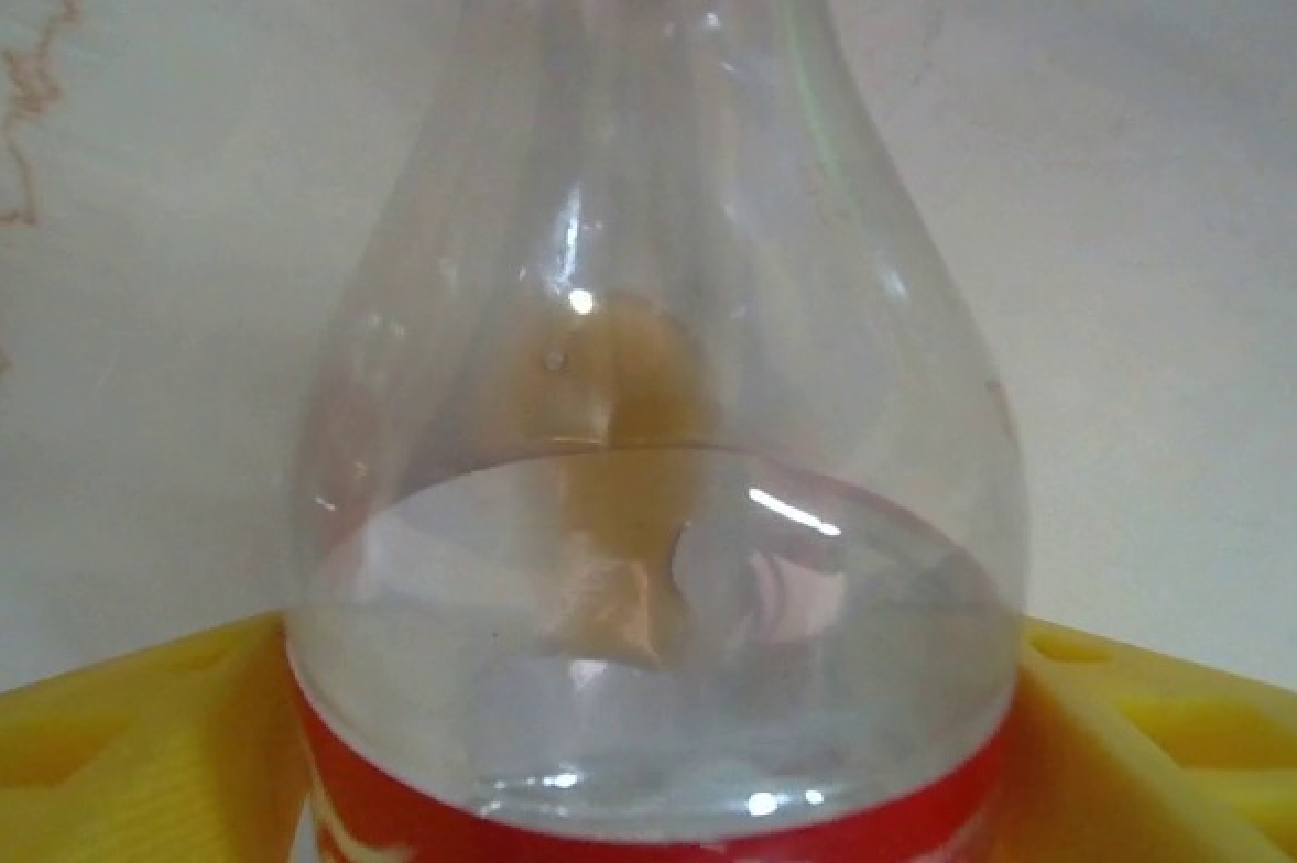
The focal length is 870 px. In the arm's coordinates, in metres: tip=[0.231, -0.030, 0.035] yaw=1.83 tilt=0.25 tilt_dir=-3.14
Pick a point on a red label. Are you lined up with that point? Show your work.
Red label: pixel (371, 817)
Going straight down, the gripper lands at: (617, 570)
Error right in the picture: about -0.021 m
Error up in the picture: about 0.006 m, ignoring height (the point only appears below the landing spot because of the viewpoint)
Picture right, in the arm's axes = (cos(yaw), sin(yaw)) = (cos(1.83), sin(1.83)) = (-0.256, 0.967)
Picture up, in the arm's axes = (-sin(yaw), cos(yaw)) = (-0.967, -0.256)
Move = error right * picture right + error up * picture up = -0.021 * (-0.256, 0.967) + 0.006 * (-0.967, -0.256) = (0.000, -0.022) m
Goal = tip + move = (0.231, -0.030) + (0.000, -0.022) = (0.231, -0.052) m
Length of the move = sqrt(0.000^2 + (-0.022)^2) = 0.022 m
Lined up (within 0.02 m)? 0.022 >= 0.02, so no
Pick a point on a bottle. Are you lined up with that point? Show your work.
Bottle: pixel (679, 318)
Going straight down, the gripper lands at: (617, 570)
Error right in the picture: about 0.008 m
Error up in the picture: about 0.034 m
Picture right, in the arm's axes = (cos(yaw), sin(yaw)) = (cos(1.83), sin(1.83)) = (-0.256, 0.967)
Picture up, in the arm's axes = (-sin(yaw), cos(yaw)) = (-0.967, -0.256)
Move = error right * picture right + error up * picture up = 0.008 * (-0.256, 0.967) + 0.034 * (-0.967, -0.256) = (-0.035, -0.001) m
Goal = tip + move = (0.231, -0.030) + (-0.035, -0.001) = (0.196, -0.031) m
Length of the move = sqrt((-0.035)^2 + (-0.001)^2) = 0.035 m
Lined up (within 0.02 m)? 0.035 >= 0.02, so no
